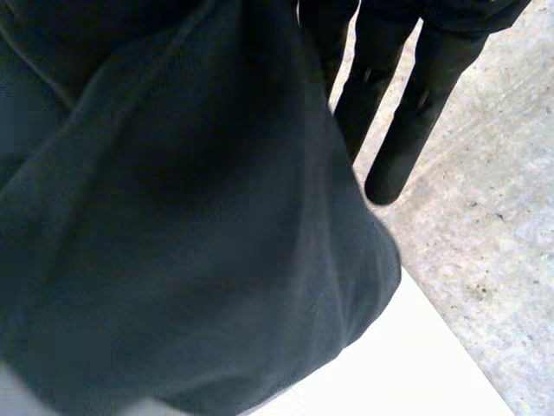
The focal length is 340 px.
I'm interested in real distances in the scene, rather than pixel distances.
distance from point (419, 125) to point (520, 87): 56.4 centimeters
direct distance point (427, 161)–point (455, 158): 4.5 centimeters
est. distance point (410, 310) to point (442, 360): 6.1 centimeters
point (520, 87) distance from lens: 53.7 centimeters
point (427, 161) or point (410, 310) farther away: Point (427, 161)
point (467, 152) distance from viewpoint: 56.3 centimeters
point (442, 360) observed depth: 36.3 centimeters
